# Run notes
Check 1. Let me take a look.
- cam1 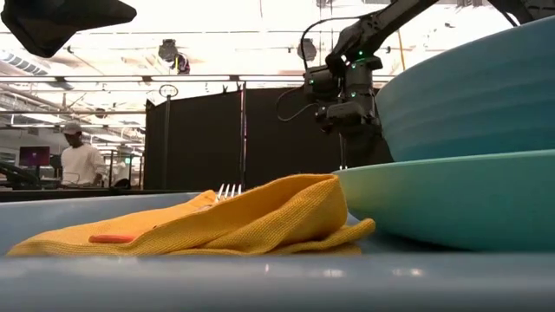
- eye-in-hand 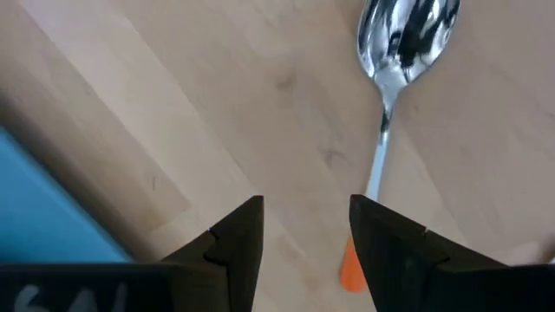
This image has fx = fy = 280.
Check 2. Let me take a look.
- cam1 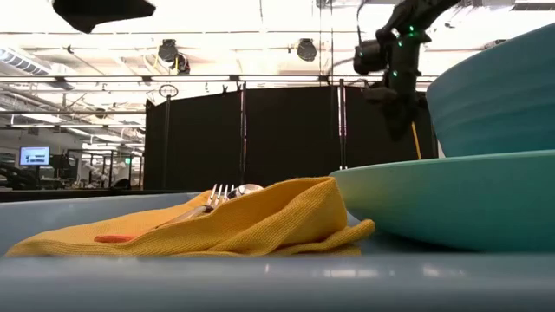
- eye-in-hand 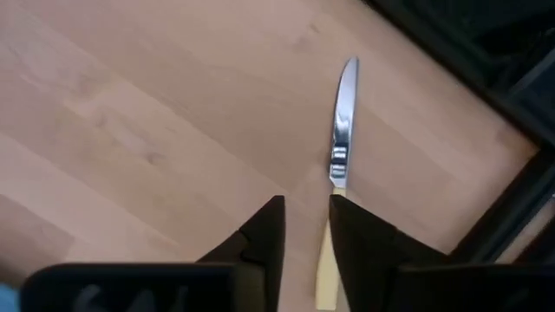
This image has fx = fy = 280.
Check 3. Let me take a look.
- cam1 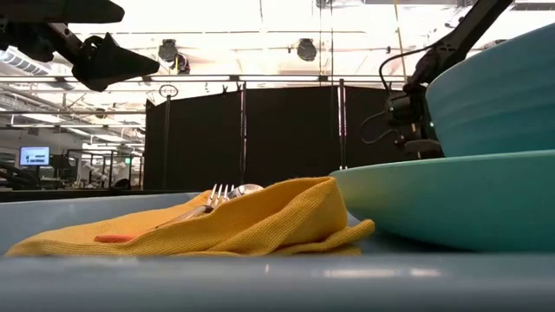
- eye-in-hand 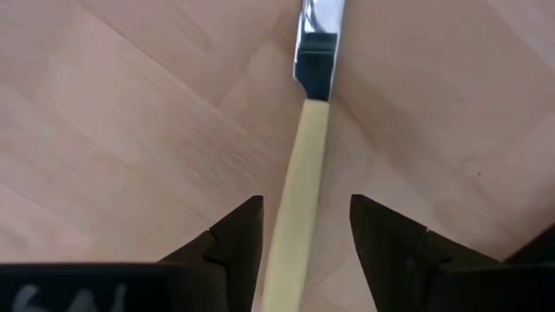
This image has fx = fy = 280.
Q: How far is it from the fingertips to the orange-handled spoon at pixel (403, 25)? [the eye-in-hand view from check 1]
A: 8.8 centimeters.
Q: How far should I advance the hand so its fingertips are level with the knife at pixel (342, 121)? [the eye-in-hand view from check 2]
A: 13.9 centimeters.
